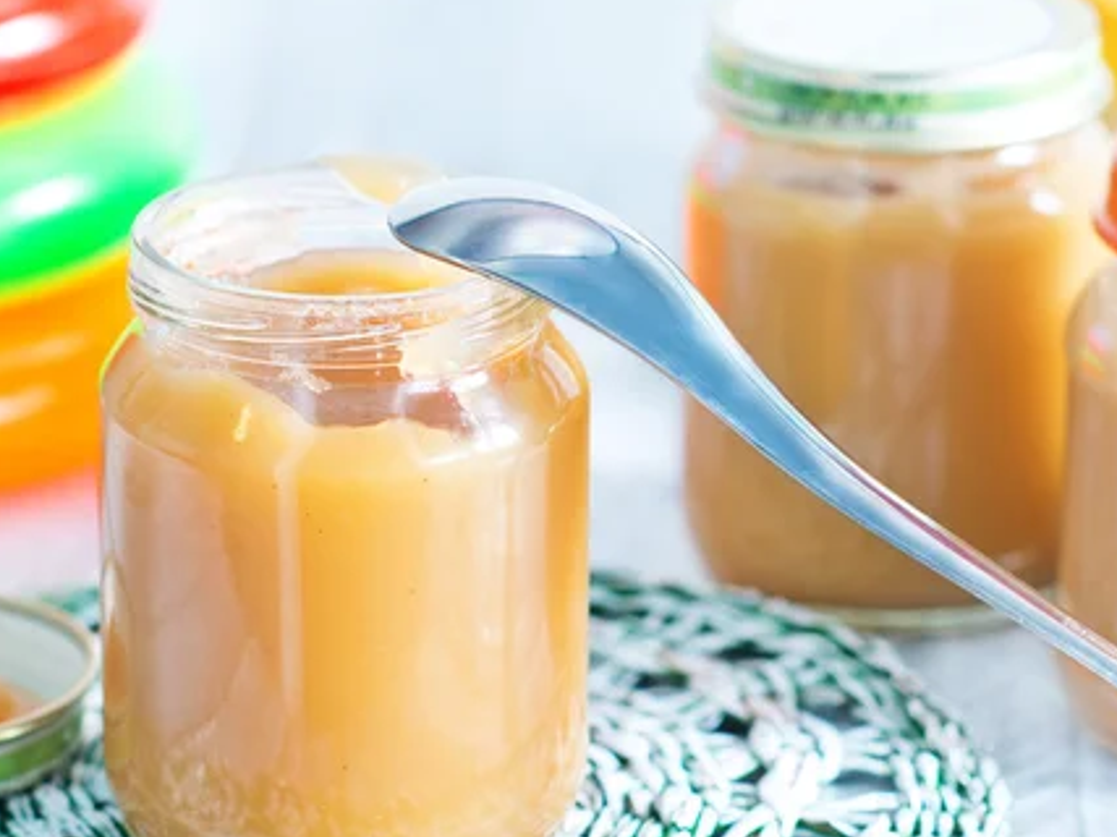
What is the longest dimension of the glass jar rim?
5.3cm
